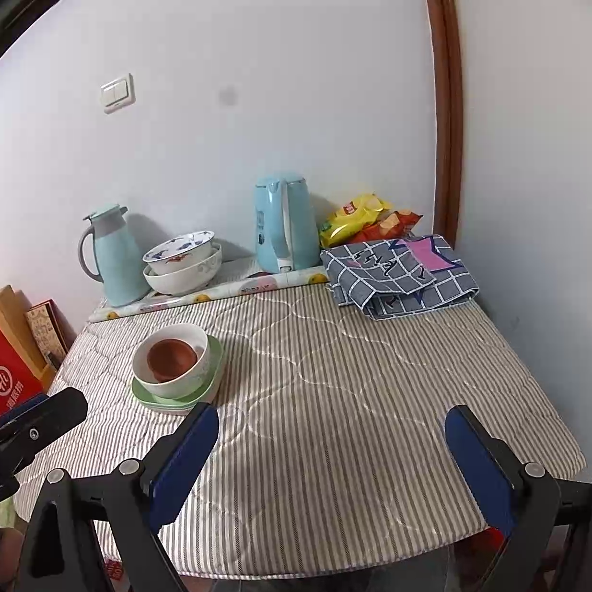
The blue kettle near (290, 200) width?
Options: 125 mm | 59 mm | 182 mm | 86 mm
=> 125 mm
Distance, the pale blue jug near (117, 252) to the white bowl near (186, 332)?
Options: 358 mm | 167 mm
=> 358 mm
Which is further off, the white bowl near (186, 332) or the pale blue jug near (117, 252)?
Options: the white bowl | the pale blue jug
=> the pale blue jug
